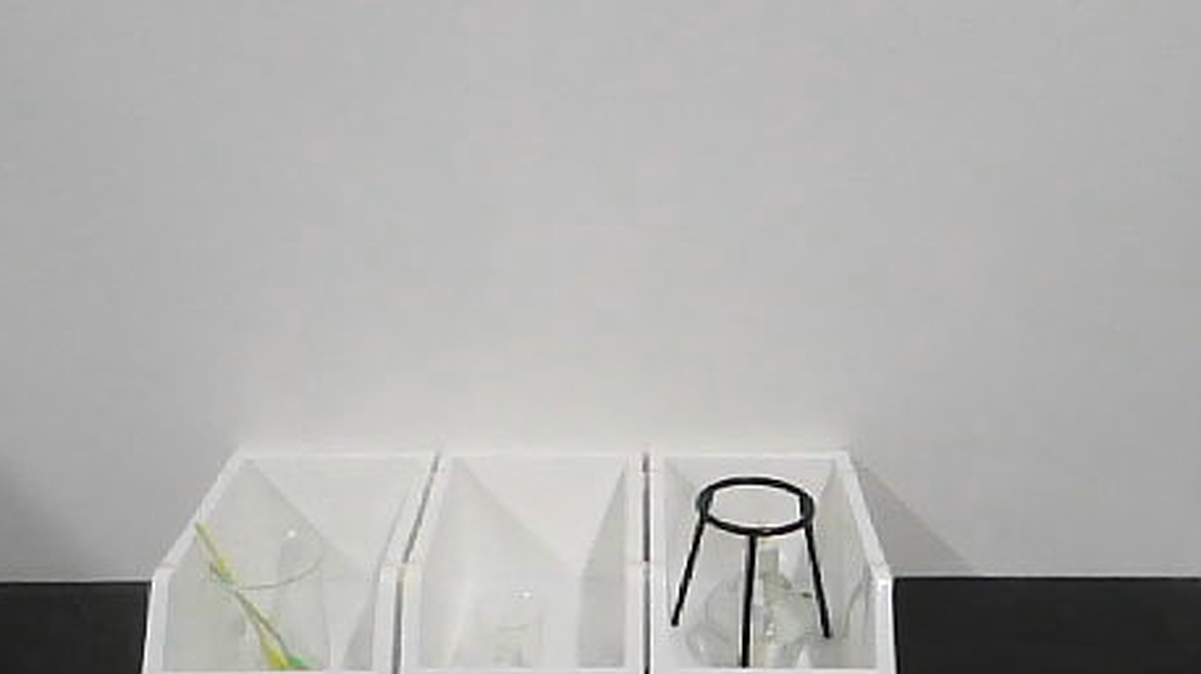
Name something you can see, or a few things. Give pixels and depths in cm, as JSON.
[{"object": "clear glass flask", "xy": [785, 633], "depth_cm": 92.0}, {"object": "small clear glass beaker", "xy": [510, 614], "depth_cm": 97.0}, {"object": "black wire tripod stand", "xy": [801, 525], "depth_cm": 98.8}, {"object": "clear beaker with yellow stick", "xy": [279, 599], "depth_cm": 99.0}]
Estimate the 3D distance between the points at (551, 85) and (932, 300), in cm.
31.2
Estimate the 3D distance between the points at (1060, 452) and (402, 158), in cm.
53.8
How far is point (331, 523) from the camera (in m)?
0.99
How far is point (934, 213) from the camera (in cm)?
91.7
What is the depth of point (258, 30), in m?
0.87
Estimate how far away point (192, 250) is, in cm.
92.6
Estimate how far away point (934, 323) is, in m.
0.94
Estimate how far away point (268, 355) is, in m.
0.95
